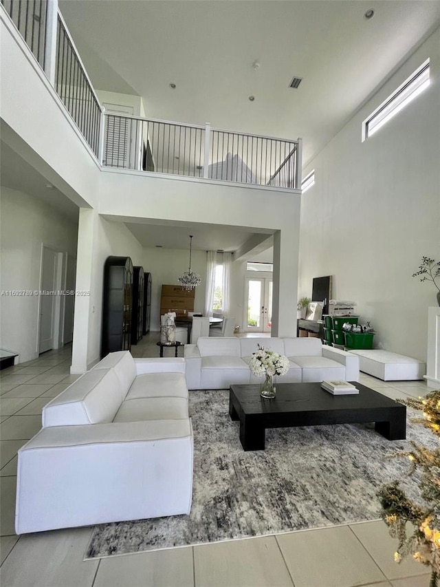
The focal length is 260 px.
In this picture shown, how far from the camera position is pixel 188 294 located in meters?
8.73

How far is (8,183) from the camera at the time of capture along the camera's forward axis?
3930 mm

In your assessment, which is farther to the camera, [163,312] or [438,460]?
[163,312]

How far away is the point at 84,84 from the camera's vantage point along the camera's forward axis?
381cm

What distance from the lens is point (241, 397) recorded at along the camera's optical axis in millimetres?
2451

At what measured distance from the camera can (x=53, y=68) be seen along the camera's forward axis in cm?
273

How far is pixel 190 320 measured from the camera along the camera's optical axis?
6.22 m

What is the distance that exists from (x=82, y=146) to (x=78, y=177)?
0.49 metres

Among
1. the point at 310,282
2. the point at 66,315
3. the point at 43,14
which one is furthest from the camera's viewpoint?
the point at 310,282

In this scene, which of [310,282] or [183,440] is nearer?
[183,440]

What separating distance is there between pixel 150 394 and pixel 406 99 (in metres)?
6.85

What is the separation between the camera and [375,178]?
5.64 metres

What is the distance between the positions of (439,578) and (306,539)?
805 mm

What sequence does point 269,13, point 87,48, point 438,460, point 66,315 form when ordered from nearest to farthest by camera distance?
point 438,460
point 269,13
point 87,48
point 66,315

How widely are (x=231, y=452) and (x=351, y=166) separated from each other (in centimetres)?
702

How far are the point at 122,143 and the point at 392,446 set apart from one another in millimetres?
6660

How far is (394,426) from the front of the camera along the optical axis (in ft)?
7.69

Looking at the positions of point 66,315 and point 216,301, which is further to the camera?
point 216,301

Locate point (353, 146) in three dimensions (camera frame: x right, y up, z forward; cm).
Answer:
(333, 368, 642)

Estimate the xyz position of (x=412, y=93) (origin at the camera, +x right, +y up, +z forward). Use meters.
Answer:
(3.64, 3.77, 4.85)

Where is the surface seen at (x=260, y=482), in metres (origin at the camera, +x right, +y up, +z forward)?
(0.28, -1.31, 1.77)

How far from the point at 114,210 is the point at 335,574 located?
4866mm

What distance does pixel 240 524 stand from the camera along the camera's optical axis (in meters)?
1.45
